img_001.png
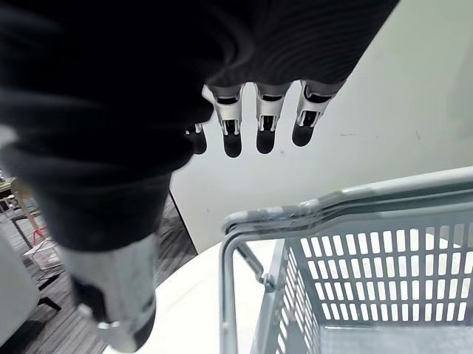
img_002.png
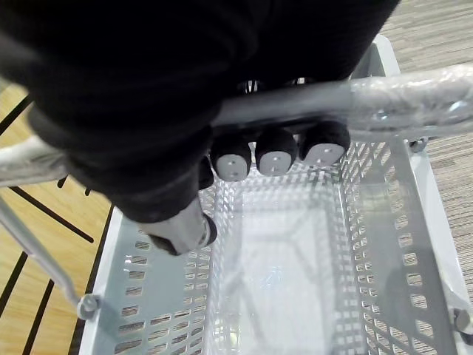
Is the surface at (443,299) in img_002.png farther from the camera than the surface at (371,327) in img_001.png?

no

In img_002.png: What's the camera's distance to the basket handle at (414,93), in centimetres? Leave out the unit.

7.1

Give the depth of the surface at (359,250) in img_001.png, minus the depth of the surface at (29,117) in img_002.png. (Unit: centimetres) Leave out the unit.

22.9

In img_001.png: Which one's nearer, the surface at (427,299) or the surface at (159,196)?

surface at (159,196)

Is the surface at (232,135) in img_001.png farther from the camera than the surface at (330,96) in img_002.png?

yes

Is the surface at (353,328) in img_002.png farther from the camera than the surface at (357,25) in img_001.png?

yes

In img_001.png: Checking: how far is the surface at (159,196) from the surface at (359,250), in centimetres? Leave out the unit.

29.5

